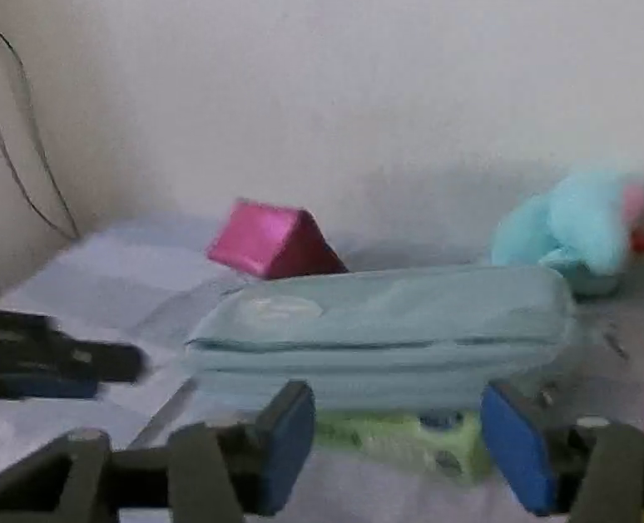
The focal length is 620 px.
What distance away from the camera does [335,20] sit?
1.466 ft

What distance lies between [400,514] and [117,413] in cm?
23.8

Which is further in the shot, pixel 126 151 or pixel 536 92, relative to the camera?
pixel 126 151

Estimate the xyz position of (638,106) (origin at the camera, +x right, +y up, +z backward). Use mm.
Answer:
(188, 94, -332)

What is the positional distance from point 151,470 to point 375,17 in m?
0.399

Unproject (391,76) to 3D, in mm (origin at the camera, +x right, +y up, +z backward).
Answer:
(49, 136, -441)

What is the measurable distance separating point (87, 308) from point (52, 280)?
0.118m

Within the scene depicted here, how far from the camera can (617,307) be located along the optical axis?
367 millimetres

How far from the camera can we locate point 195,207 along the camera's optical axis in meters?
0.694

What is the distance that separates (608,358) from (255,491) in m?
0.301

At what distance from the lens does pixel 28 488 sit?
77mm

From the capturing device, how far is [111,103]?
693mm

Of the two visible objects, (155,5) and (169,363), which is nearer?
(169,363)

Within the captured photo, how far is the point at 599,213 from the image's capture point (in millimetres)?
361

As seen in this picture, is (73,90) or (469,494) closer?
(469,494)

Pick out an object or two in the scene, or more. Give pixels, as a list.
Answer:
- pale-blue pencil case (381, 335)

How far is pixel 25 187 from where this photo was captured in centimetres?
84.2

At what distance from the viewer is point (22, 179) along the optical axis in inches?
32.92
